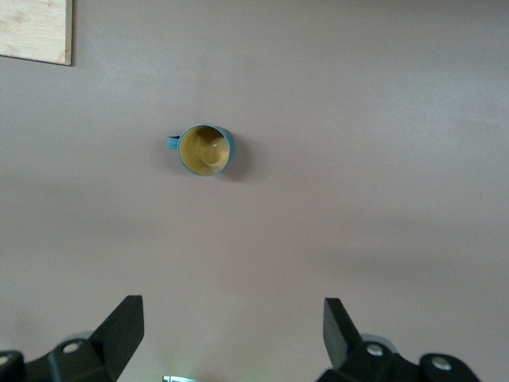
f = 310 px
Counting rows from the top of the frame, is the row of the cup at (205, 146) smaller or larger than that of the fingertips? The row number is smaller for the cup at (205, 146).
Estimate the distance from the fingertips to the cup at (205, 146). Around 0.438 meters to the cup at (205, 146).
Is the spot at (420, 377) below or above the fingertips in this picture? The spot at (420, 377) appears below the fingertips in the picture.
